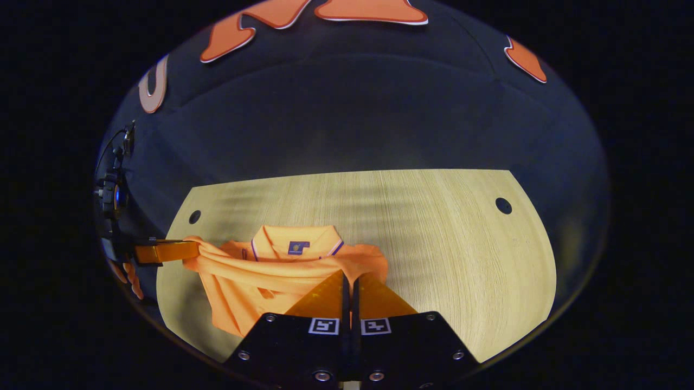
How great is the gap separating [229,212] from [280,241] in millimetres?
185

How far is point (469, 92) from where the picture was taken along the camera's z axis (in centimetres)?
18.6

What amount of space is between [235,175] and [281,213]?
0.730ft

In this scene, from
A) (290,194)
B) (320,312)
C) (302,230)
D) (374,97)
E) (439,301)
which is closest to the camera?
(320,312)

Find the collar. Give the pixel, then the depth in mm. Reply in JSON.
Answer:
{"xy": [297, 241], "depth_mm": 297}

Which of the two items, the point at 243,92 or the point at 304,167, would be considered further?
the point at 304,167

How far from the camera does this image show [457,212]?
0.302 m

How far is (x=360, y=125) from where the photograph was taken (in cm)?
29.0

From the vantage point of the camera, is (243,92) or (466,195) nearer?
(243,92)

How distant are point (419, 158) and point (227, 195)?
0.511 meters

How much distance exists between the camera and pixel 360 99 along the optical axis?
239mm

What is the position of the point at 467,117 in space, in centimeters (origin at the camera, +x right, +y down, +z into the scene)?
(22.7, -17.8, 23.8)

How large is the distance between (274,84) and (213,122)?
0.176 meters

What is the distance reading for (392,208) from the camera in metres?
0.330

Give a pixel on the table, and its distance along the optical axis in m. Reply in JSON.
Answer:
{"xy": [460, 260], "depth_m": 0.230}

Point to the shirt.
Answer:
[270,271]

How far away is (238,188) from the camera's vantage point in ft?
1.385

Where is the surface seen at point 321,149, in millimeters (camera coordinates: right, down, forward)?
(-56, -118, 348)

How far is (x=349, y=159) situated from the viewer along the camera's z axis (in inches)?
14.73

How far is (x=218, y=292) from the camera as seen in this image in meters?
0.205
